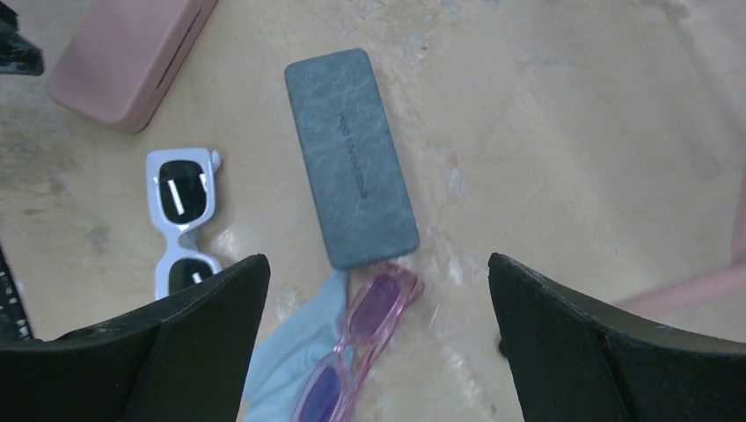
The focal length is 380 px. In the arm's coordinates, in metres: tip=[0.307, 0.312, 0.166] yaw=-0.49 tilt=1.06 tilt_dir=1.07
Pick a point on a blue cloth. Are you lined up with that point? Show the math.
Blue cloth: at (290, 352)
Where the gripper would land if lowered straight down: (375, 296)
Offset right in the image ≈ -0.063 m
Offset up in the image ≈ -0.039 m
Image right, in the arm's axes = (cos(yaw), sin(yaw)) = (cos(-0.49), sin(-0.49)) = (0.882, -0.471)
Image up, in the arm's axes = (-sin(yaw), cos(yaw)) = (0.471, 0.882)
Move = offset right × image right + offset up × image up = -0.063 × (0.882, -0.471) + (-0.039) × (0.471, 0.882) = (-0.074, -0.005) m
Target = tip + move = (0.307, 0.312) + (-0.074, -0.005) = (0.233, 0.307) m
Distance to move = √((-0.074)² + (-0.005)²) = 0.074 m
Lined up (within 0.02 m)? 0.074 ≥ 0.02, so no
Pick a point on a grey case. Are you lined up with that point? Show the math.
Grey case: at (352, 158)
Where the gripper would land if lowered straight down: (375, 296)
Offset right in the image ≈ -0.016 m
Offset up in the image ≈ 0.097 m
Image right, in the arm's axes = (cos(yaw), sin(yaw)) = (cos(-0.49), sin(-0.49)) = (0.882, -0.471)
Image up, in the arm's axes = (-sin(yaw), cos(yaw)) = (0.471, 0.882)
Move = offset right × image right + offset up × image up = -0.016 × (0.882, -0.471) + 0.097 × (0.471, 0.882) = (0.032, 0.093) m
Target = tip + move = (0.307, 0.312) + (0.032, 0.093) = (0.339, 0.405) m
Distance to move = √(0.032² + 0.093²) = 0.098 m
Lined up (within 0.02 m)? 0.098 ≥ 0.02, so no
